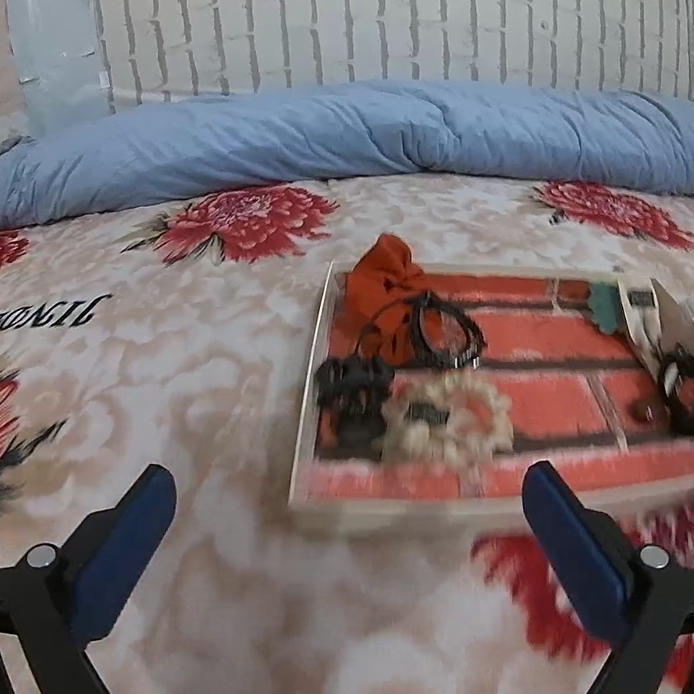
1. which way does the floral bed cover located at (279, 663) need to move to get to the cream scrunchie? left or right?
Right
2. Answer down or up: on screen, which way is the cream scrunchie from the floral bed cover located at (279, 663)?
Up
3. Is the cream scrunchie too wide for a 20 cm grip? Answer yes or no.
No
